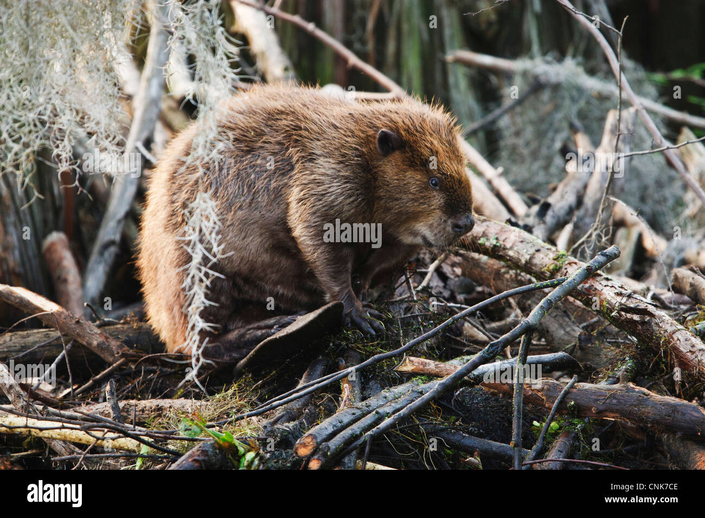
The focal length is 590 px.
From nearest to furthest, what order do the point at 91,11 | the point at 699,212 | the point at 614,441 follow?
the point at 614,441, the point at 91,11, the point at 699,212

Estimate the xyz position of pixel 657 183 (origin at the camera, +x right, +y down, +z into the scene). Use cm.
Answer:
(308, -76, 601)

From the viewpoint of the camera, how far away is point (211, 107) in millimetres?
2877

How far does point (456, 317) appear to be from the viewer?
2.61 meters

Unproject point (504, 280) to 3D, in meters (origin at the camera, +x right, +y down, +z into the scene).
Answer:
(1.02, 0.15, 3.99)

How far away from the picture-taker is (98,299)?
16.3 feet

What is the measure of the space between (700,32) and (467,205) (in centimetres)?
783

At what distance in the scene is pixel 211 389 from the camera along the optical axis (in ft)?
11.3

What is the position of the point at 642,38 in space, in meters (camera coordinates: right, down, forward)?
(4.53, -3.45, 9.30)

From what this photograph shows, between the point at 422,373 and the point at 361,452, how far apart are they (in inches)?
20.0

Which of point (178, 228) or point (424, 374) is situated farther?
point (178, 228)

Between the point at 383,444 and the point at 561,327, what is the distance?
4.92 feet

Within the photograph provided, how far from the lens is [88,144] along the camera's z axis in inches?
156

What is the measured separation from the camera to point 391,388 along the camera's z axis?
8.95 ft

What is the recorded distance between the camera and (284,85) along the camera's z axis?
4324mm

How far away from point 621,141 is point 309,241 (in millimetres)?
3233

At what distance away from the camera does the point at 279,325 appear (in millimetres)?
3373

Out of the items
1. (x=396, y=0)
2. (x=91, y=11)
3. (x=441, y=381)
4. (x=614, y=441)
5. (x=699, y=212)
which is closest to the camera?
(x=441, y=381)

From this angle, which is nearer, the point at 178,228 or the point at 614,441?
the point at 614,441

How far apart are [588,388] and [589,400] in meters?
0.06

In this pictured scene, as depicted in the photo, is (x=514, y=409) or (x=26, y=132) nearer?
(x=514, y=409)

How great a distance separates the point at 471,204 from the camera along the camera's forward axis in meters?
3.53

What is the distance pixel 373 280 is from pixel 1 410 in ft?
7.16
